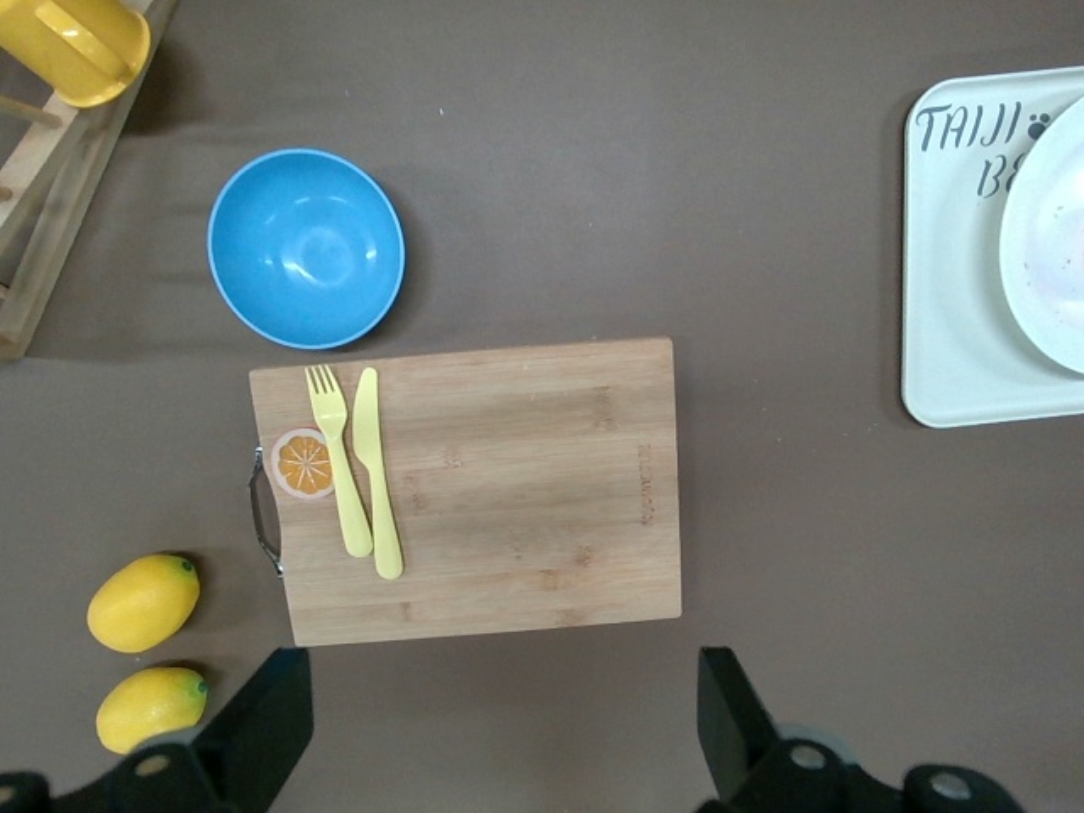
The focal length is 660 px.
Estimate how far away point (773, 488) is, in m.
0.55
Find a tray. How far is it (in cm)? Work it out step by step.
Position in the image: (956, 287)
Opposite edges: (992, 77), (992, 422)
Span in the image = 422 − 77 = 345 px
Real span ≈ 26.6 cm
Depth = focal length × real span / span in the image = 660 × 26.6 / 345 = 50.9 cm
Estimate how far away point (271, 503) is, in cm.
53.8
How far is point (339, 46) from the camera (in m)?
0.47
